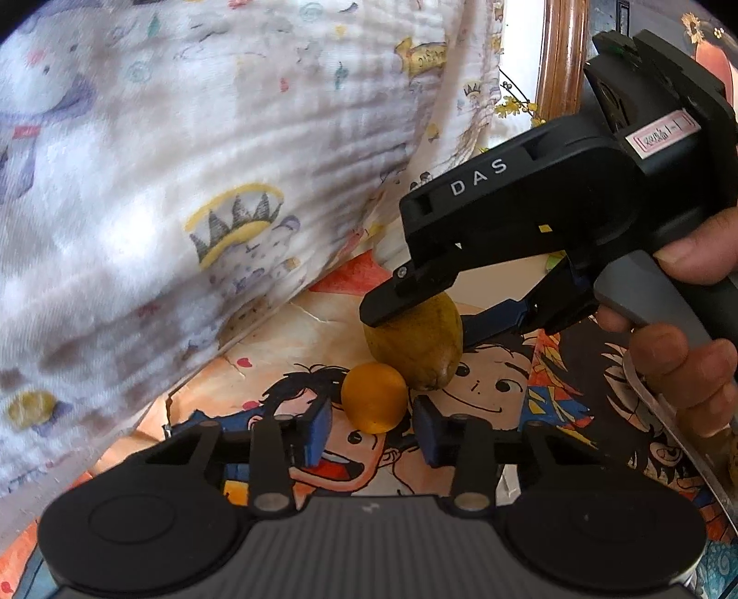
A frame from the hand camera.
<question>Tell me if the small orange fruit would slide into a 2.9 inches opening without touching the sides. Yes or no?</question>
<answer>yes</answer>
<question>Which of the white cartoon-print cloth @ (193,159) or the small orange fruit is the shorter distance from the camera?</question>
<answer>white cartoon-print cloth</answer>
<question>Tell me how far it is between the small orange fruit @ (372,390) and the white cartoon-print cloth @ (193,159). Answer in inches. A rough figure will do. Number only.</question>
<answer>5</answer>
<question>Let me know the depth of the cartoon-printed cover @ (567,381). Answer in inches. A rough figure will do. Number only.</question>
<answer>8</answer>
